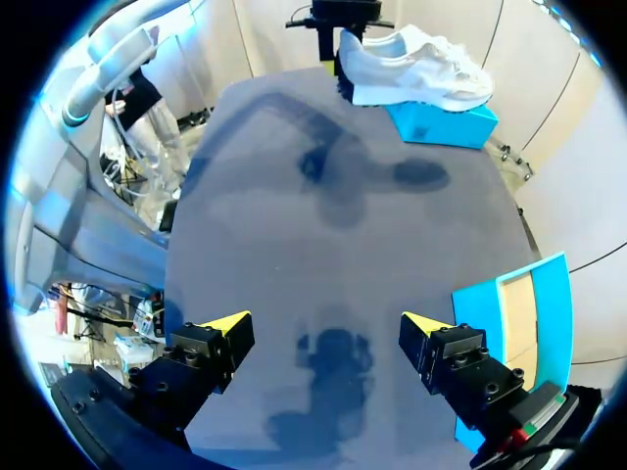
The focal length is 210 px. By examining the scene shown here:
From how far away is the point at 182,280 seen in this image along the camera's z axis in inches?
15.15

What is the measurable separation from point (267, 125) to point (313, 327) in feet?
1.859

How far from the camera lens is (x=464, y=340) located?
0.066 meters

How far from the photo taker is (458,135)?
45.4 cm

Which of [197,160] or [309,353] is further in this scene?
[197,160]

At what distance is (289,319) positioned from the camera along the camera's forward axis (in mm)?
356

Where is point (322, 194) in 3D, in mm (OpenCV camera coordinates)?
(-10, -102, 444)

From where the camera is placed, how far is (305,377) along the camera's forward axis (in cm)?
31.6

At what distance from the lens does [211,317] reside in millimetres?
356

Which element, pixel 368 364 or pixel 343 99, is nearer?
pixel 368 364

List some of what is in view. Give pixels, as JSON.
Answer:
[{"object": "shoe", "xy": [411, 59]}]

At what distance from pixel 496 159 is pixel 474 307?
0.541 m

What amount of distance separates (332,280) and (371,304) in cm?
8.5

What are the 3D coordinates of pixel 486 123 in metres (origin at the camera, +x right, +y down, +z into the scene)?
(0.460, -0.339, 0.390)

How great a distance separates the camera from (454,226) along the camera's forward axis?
40.7 cm

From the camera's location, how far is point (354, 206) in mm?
432

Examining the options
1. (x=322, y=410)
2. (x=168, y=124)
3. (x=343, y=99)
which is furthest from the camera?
(x=168, y=124)

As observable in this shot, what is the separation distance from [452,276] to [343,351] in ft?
0.867
